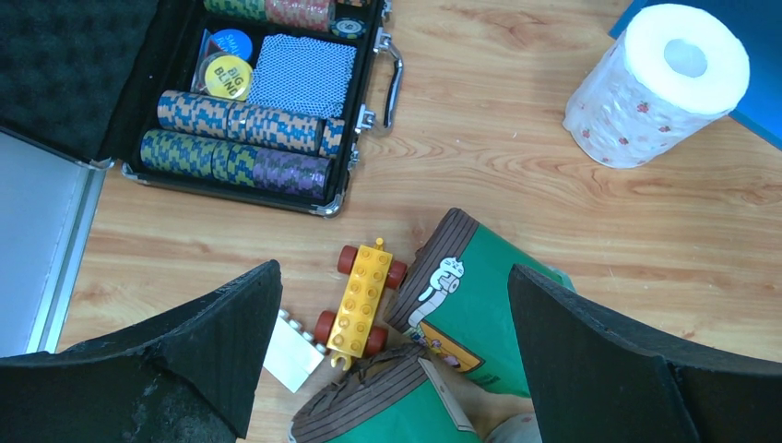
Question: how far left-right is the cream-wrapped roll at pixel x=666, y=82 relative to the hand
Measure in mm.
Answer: 224 millimeters to the right

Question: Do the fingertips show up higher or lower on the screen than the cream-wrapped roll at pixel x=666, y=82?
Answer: lower

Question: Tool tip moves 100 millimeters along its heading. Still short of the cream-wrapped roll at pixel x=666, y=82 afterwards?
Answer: yes

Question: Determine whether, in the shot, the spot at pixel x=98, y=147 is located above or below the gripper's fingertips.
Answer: above

